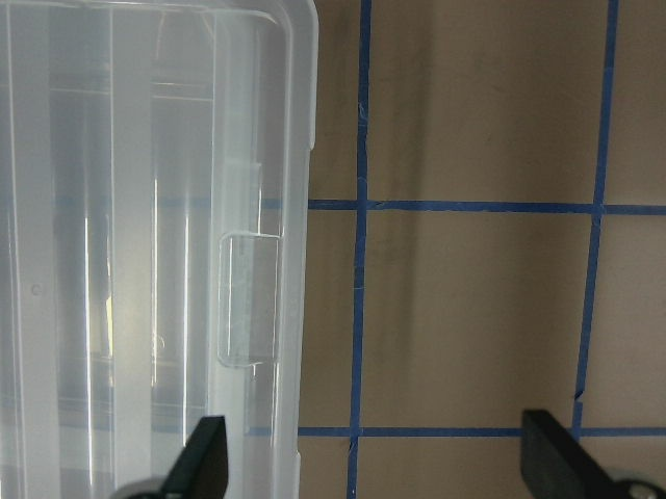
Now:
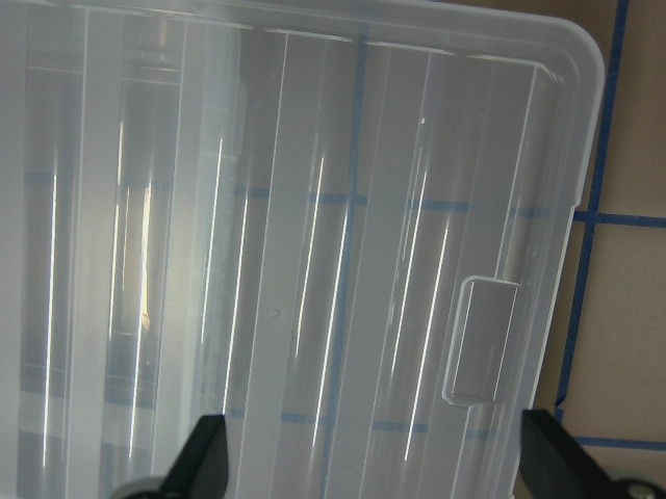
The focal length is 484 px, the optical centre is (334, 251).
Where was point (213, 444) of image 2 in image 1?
on the gripper
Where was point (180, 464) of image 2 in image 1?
on the gripper
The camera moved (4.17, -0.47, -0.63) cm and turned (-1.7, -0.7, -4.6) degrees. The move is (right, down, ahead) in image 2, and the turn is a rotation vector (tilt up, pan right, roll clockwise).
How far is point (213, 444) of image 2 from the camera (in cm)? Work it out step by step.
Match in image 1: it moves with the camera, so can't triangulate
Depth by eye ≈ 13.2 cm
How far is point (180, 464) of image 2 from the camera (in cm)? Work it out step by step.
Match in image 1: it moves with the camera, so can't triangulate
Depth by eye ≈ 11.8 cm
